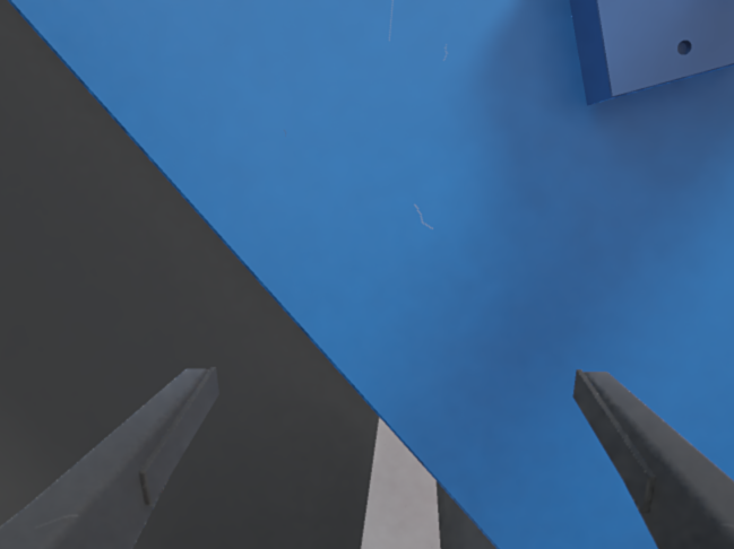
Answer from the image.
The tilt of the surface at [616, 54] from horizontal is 0°.
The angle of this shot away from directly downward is 12°.
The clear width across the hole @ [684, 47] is 0.5 centimeters.
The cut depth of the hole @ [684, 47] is 0.4 centimeters.
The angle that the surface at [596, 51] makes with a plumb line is 0°.
